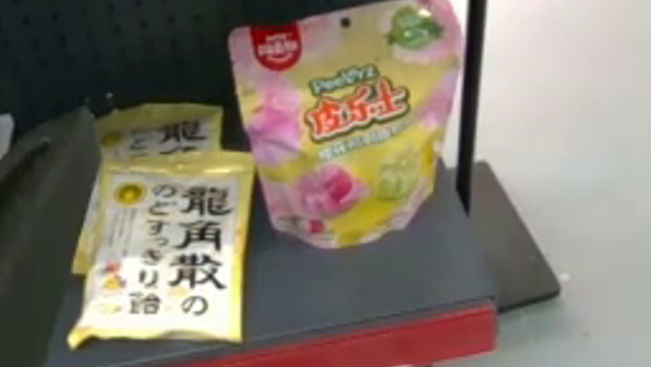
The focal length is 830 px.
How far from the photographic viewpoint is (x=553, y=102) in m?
1.559

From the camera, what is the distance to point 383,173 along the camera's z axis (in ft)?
2.188

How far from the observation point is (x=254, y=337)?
25.35 inches

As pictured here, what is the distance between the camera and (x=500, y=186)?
1.358 meters

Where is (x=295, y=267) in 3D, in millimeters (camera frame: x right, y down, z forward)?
(-23, 70, 694)

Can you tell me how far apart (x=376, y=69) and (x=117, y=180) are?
262 millimetres

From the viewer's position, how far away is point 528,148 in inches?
58.56

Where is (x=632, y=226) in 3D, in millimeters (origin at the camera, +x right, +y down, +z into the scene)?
(510, 72, 1365)

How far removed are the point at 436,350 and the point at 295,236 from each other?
15.3cm

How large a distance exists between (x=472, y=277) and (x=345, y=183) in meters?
0.129

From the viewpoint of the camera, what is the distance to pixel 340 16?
60.2cm

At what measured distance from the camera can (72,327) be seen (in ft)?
2.125

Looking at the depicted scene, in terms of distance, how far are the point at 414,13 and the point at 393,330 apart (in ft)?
0.794

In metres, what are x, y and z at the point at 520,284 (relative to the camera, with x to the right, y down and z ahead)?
(0.301, 0.156, 1.268)

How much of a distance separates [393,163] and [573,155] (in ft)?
2.941

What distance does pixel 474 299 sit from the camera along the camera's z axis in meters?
0.660

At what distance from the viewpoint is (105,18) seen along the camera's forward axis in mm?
768

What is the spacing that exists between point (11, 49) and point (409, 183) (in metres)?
0.384
